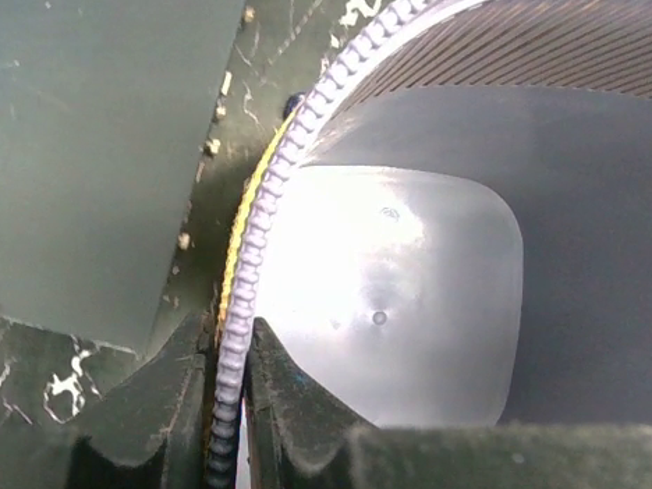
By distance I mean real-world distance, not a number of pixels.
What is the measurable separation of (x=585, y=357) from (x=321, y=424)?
0.906 feet

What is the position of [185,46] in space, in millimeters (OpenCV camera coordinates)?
(-89, -126, 375)

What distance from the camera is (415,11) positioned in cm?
12.5

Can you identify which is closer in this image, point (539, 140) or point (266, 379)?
point (266, 379)

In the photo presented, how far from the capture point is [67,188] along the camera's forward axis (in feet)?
1.198

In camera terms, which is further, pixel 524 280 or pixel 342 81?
pixel 524 280

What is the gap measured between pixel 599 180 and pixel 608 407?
11.1 centimetres

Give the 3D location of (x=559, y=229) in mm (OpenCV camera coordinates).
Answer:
(115, -8, 320)

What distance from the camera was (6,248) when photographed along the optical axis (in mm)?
359

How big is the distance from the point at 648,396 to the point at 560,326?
0.051 meters

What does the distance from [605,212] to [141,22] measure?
28.3cm

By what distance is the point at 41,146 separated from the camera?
360 millimetres

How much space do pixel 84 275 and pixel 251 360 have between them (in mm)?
294

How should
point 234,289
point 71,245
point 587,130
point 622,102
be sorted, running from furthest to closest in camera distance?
point 71,245 → point 587,130 → point 622,102 → point 234,289

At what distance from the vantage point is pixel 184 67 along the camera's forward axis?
376 mm

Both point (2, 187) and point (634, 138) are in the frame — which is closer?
point (634, 138)

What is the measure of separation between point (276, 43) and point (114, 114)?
13.2 cm

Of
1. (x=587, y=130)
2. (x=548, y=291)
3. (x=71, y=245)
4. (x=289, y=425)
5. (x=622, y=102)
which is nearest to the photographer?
(x=289, y=425)

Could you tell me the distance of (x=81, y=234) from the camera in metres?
0.369

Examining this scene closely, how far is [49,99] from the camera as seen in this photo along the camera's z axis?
1.177 feet

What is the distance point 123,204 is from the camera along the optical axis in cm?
37.4

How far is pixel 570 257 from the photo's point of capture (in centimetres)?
32.3

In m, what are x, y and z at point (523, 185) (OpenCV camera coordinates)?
(0.095, -0.029, 0.311)
